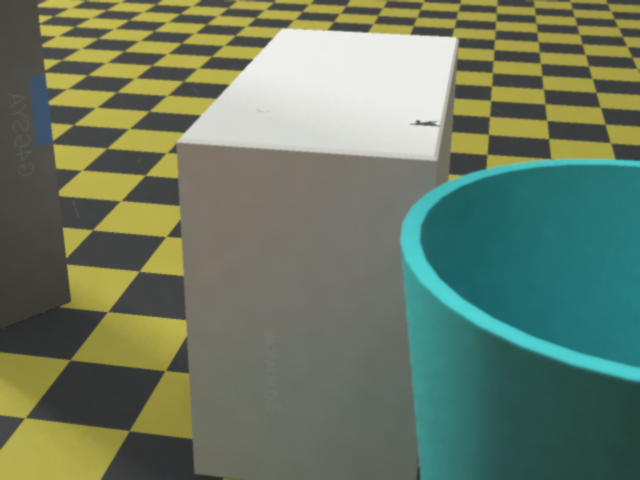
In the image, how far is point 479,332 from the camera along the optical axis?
12.6cm

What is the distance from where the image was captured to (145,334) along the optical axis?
30.7 cm

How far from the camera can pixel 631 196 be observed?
0.182 metres

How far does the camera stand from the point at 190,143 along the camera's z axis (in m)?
0.205

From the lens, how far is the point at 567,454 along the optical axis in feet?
0.409

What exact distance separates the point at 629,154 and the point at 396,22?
30.4 centimetres

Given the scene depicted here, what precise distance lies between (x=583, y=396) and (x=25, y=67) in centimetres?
21.8

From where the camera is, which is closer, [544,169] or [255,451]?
[544,169]

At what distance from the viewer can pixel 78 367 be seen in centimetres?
28.9

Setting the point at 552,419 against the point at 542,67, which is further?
the point at 542,67

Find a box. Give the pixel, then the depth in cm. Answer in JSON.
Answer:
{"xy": [310, 254], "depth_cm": 21.1}

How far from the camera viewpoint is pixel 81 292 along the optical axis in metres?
0.332

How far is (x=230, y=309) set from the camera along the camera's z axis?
0.221m

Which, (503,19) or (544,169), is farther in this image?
(503,19)

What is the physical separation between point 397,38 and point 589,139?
0.741 feet

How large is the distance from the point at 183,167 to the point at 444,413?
0.092 m

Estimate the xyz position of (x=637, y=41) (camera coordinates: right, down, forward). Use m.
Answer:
(0.227, -0.142, 0.681)

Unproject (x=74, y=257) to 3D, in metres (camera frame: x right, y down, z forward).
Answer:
(-0.092, 0.007, 0.357)
